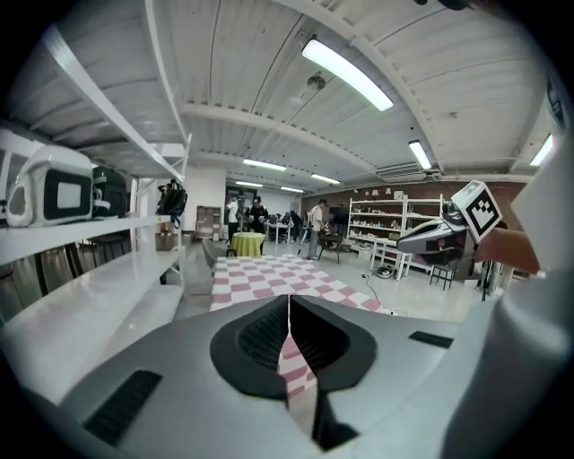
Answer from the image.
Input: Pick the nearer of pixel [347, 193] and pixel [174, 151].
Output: pixel [174, 151]
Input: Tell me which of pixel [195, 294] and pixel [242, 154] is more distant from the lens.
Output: pixel [242, 154]
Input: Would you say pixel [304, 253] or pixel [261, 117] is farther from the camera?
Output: pixel [304, 253]
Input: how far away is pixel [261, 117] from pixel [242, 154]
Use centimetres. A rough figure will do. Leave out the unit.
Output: 192
